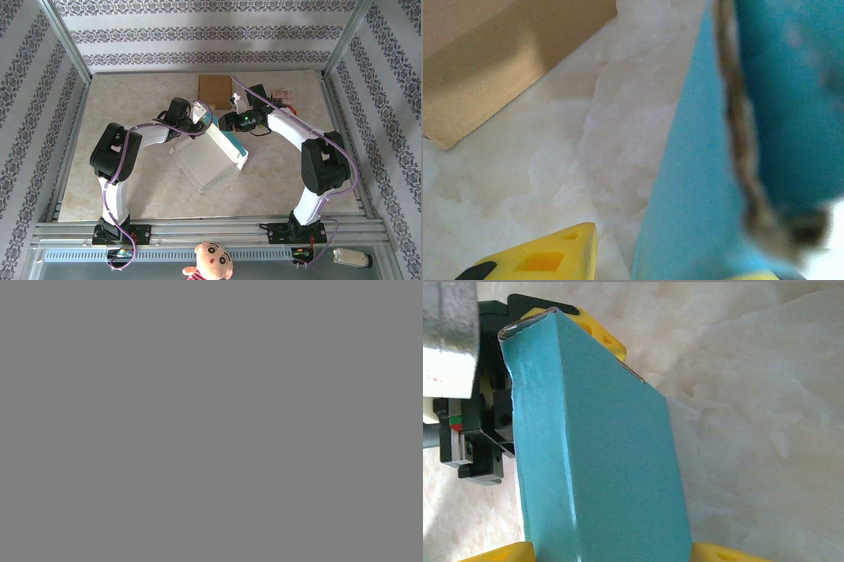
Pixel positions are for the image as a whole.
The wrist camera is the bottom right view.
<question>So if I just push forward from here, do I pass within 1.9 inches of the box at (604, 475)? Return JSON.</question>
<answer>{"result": true}</answer>
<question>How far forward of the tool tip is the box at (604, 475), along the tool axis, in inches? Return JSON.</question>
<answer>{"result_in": 0.7}</answer>
